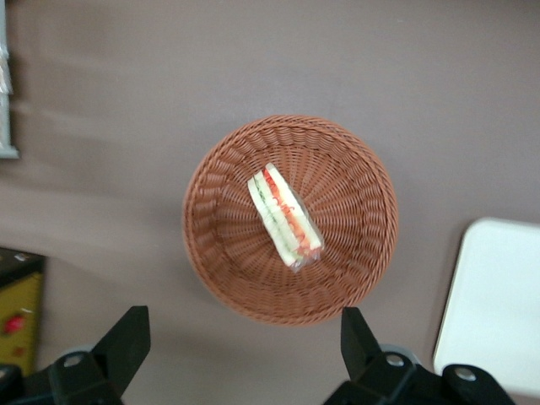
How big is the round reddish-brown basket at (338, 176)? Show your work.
Real size ≈ 29.0 cm
Opposite edges: (184, 220), (396, 220)
Size in pixels = 396 - 184 = 212 px
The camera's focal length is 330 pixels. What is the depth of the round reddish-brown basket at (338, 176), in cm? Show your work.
Depth = focal length * real size / size in pixels = 330 * 29.0 / 212 = 45.1 cm
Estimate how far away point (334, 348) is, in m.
0.530
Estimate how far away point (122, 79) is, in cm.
47.8
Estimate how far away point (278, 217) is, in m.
0.406
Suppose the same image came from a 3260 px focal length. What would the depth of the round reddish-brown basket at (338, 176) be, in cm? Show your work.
Depth = focal length * real size / size in pixels = 3260 * 29.0 / 212 = 445.9 cm
